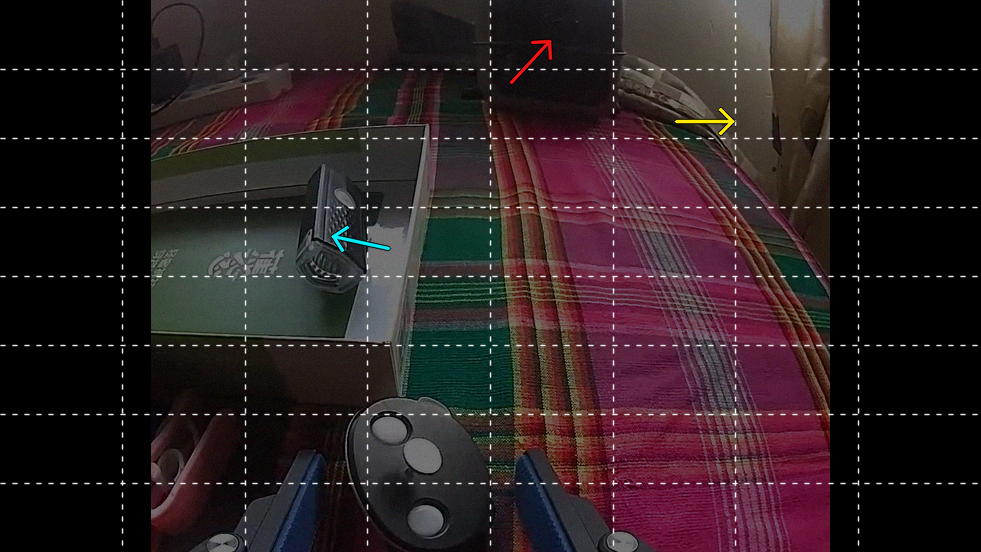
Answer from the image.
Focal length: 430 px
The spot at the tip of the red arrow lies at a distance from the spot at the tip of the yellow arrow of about 37 cm.
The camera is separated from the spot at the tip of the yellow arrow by 51 cm.
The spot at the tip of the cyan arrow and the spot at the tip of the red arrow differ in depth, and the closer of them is the spot at the tip of the cyan arrow.
